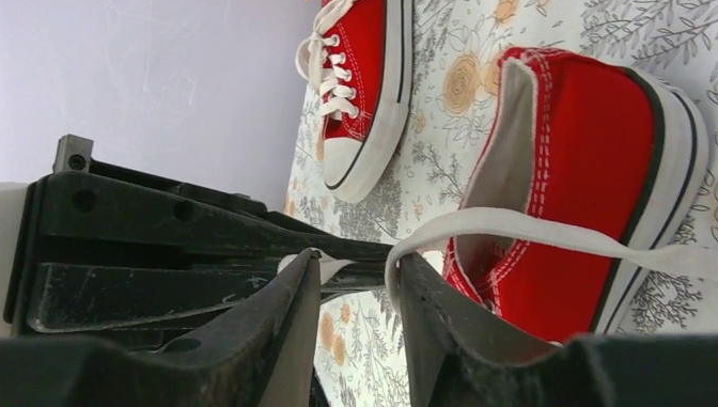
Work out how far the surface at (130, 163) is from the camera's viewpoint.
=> 70.0 cm.
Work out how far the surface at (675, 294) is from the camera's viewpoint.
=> 16.8 cm.
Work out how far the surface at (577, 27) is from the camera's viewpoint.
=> 21.9 cm.
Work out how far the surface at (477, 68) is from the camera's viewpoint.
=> 29.0 cm.
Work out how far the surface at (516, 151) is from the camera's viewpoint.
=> 16.4 cm.
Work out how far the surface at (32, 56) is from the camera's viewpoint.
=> 60.7 cm.
